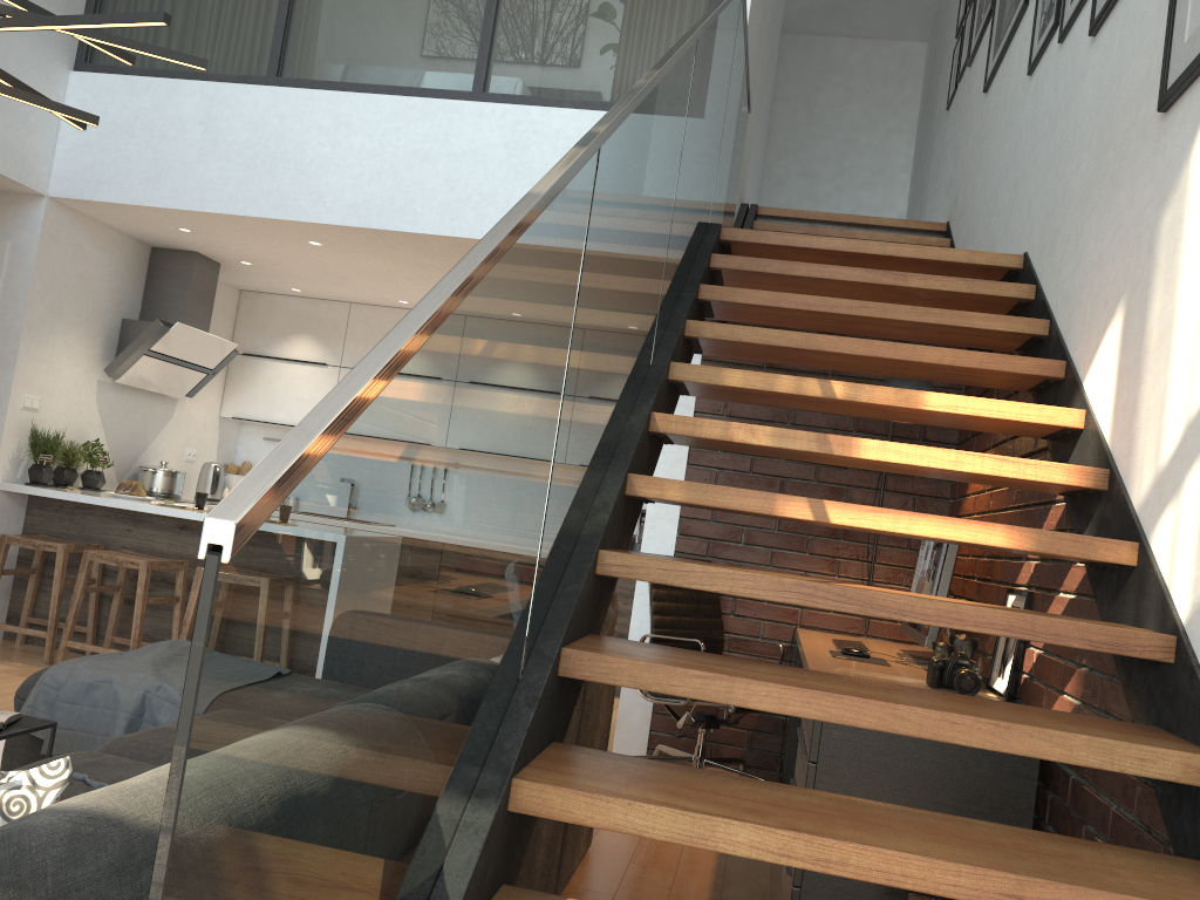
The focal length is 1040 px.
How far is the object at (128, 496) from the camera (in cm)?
576.1
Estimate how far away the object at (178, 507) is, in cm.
551.8
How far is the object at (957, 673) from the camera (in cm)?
309.0
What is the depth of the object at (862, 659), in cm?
370.4
